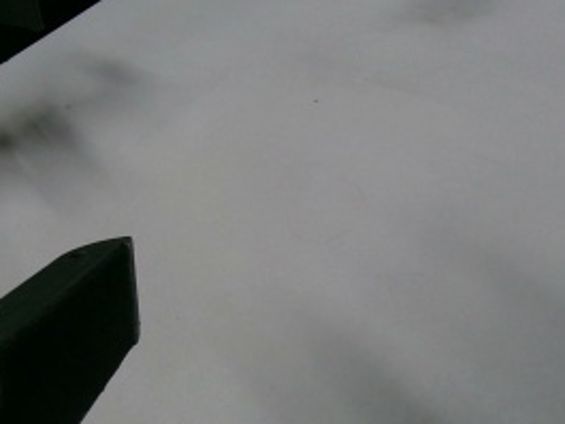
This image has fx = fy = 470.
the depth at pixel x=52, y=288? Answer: 0.074 m
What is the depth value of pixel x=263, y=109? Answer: 0.301 m
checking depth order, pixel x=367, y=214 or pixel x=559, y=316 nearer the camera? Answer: pixel x=559, y=316
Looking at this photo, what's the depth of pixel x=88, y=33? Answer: 0.503 m
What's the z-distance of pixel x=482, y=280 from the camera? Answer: 0.177 m
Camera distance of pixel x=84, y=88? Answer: 0.415 m
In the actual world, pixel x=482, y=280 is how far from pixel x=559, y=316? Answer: 0.029 m
